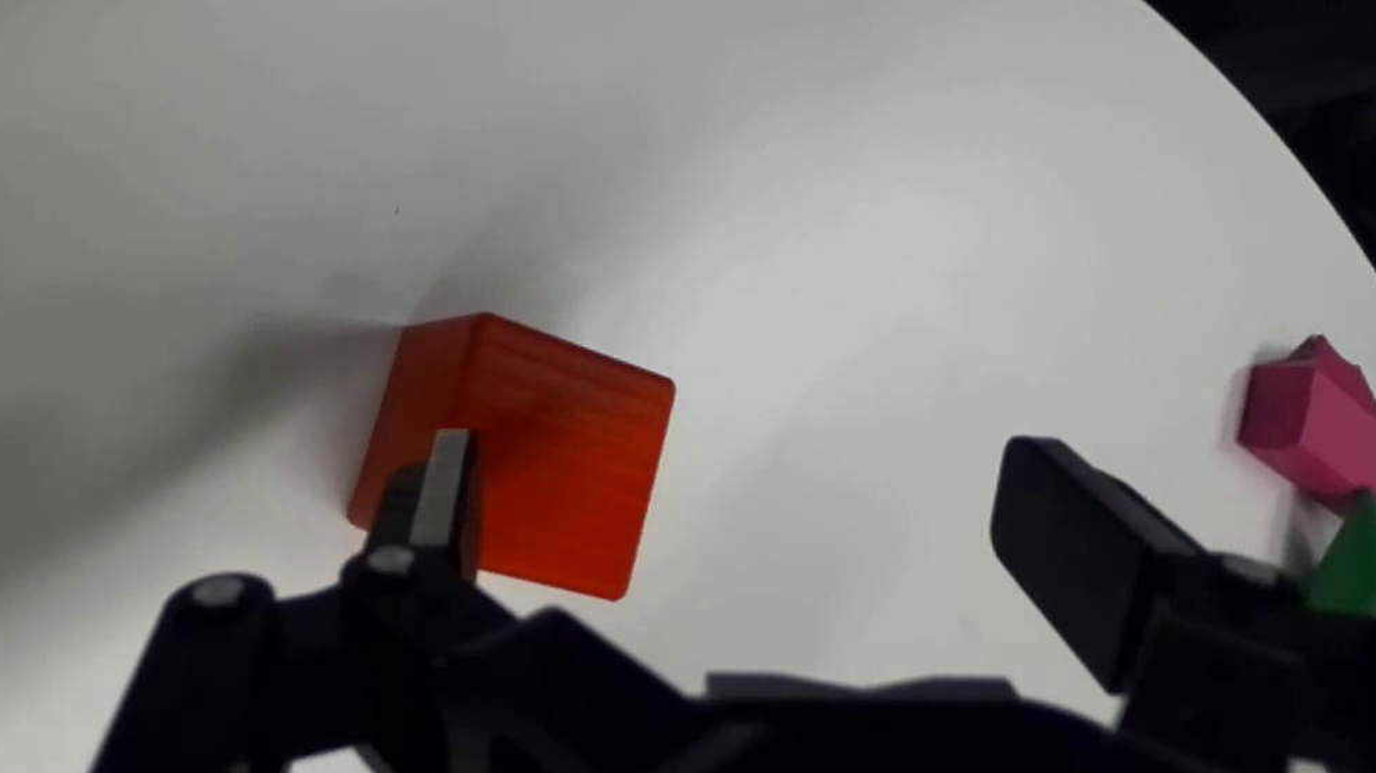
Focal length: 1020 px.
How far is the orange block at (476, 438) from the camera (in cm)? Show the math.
True size ≈ 6.5 cm
Edge pixels: (379, 408), (651, 493)
Apparent size = √((651 − 379)² + (493 − 408)²) = 285 px
Depth = focal length × true size ÷ apparent size = 1020 × 6.5 ÷ 285 = 23.3 cm
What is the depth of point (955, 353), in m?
0.331
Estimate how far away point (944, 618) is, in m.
0.326
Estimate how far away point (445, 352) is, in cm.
21.5
